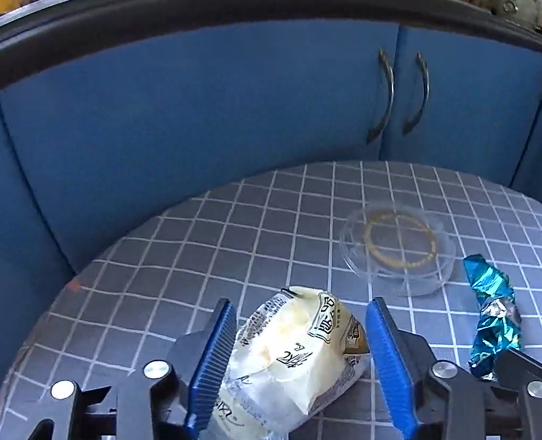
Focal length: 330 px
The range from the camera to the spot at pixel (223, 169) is 0.287 m.
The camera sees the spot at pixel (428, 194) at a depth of 0.282 m.
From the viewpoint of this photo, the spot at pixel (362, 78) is 0.308 m away.
